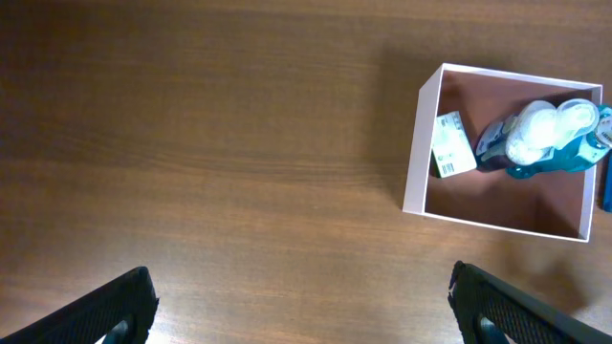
* **the blue mouthwash bottle at pixel 579,156 z distance from camera (mm):** 323
* **the blue mouthwash bottle at pixel 579,156 lateral side:** right
